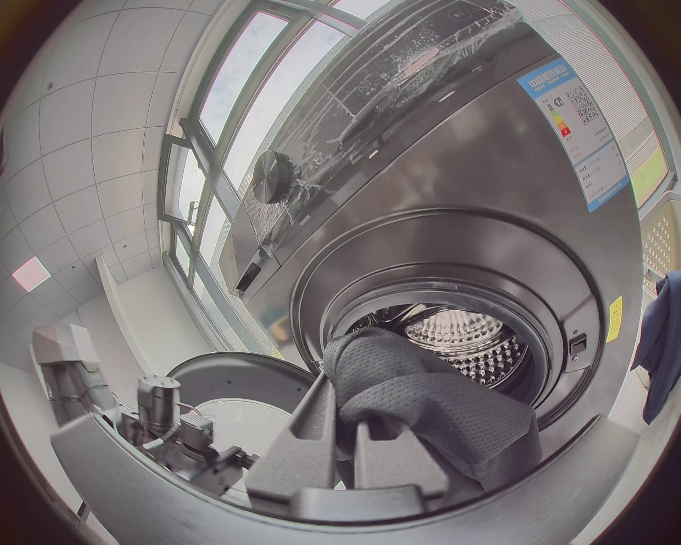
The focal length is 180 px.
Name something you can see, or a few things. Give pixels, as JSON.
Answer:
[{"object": "garment", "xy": [432, 403]}]

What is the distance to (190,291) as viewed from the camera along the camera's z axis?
10.093ft

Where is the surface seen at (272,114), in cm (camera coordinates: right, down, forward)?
(-44.8, -103.5, 93.8)

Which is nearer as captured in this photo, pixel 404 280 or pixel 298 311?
pixel 404 280

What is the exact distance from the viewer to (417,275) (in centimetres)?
17.0

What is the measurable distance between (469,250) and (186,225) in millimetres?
3198

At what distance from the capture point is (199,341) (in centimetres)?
282.8

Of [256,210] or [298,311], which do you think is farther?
[298,311]

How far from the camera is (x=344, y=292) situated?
22.5cm

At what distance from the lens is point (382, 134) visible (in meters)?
0.120

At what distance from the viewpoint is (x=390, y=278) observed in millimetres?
186

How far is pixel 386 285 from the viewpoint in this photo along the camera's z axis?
18.9cm

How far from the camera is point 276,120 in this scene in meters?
0.940

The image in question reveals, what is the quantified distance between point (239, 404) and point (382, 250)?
0.355m

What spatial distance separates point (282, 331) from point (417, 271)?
27.4 centimetres

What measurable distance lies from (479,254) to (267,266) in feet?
0.851

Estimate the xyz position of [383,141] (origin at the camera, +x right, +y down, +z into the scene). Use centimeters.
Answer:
(3.3, -10.2, 12.2)
